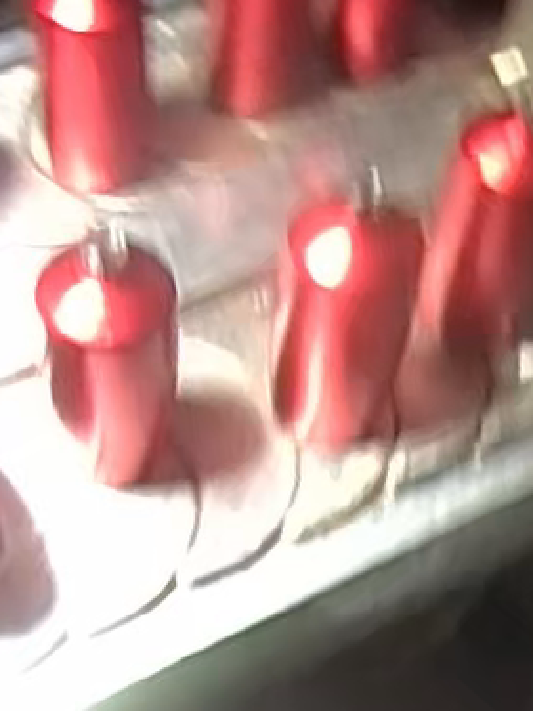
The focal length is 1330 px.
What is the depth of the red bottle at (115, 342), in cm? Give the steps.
Endpoints: (93, 231), (135, 485)
Physical span ≈ 15.3 cm
Apparent span = √((135 - 93)² + (485 - 231)²) = 257 px
Distance = focal length × physical span / apparent span = 1330 × 15.3 / 257 = 79.2 cm
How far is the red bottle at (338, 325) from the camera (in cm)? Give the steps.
Endpoints: (361, 208), (319, 451)
Physical span ≈ 15.0 cm
Apparent span = √((361 - 319)² + (451 - 208)²) = 247 px
Distance = focal length × physical span / apparent span = 1330 × 15.0 / 247 = 80.8 cm
